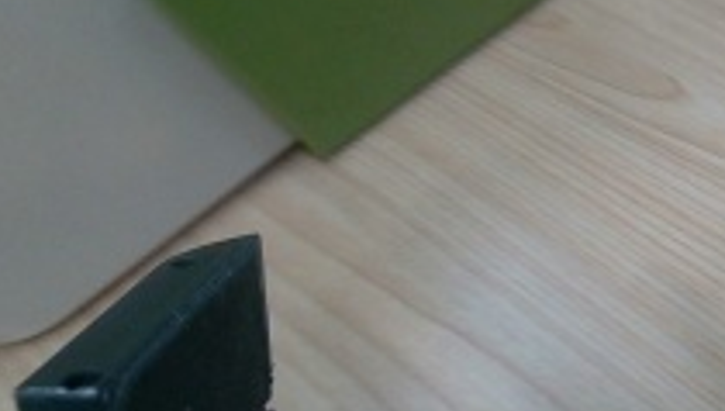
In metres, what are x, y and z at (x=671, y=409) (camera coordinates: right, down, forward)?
(0.062, 0.041, 0.143)

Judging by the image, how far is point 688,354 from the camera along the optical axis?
15.0cm

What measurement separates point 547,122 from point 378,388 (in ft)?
0.287

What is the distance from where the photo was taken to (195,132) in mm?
162

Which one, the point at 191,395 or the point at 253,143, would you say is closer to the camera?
the point at 191,395

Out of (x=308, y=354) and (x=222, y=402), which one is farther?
(x=308, y=354)

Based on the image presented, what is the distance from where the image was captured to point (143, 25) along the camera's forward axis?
0.139 m

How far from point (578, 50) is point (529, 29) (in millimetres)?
16

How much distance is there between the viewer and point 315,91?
0.175 m

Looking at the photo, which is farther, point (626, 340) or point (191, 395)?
point (626, 340)

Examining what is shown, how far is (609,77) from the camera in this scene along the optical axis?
0.207 metres

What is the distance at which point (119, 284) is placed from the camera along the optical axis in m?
0.175

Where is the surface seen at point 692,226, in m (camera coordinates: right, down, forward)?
(0.079, 0.005, 0.172)

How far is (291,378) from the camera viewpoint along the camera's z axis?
0.156 meters

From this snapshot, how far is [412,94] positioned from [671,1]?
0.092 meters

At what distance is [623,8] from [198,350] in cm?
19.4

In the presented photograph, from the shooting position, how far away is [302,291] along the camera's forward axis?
17.0 centimetres

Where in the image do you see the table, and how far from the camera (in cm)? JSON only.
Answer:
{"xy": [581, 354], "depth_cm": 15.3}
